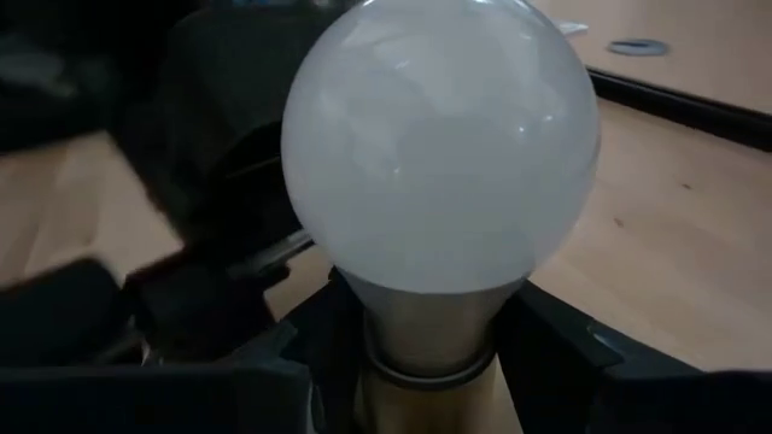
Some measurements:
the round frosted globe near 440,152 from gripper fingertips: 57 millimetres
